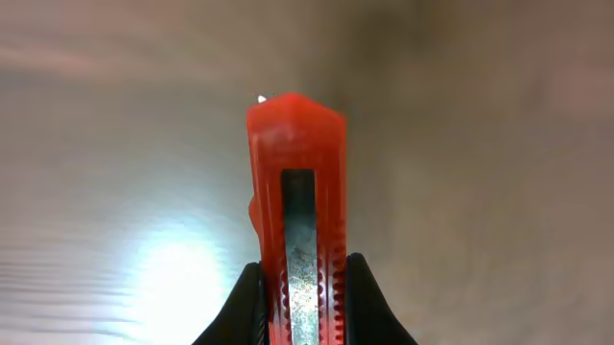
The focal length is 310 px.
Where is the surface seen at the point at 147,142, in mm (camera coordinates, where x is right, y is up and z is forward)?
(-103, 19, 203)

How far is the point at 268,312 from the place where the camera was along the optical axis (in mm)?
79

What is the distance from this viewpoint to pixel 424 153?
0.213 metres

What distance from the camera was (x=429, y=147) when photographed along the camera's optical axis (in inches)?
8.37

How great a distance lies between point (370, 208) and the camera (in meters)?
0.214

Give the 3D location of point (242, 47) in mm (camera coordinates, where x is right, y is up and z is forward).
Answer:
(-40, 80, 201)

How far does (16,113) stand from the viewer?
0.198 m

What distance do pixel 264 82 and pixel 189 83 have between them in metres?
0.048

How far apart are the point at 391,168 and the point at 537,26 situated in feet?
0.453

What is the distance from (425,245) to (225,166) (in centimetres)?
14.9

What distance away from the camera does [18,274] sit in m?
0.206

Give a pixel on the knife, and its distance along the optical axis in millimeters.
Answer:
(299, 230), 78 millimeters

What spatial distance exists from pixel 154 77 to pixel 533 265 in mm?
294

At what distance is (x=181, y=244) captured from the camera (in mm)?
210

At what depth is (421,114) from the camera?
0.690 feet

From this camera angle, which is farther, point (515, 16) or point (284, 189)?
point (515, 16)
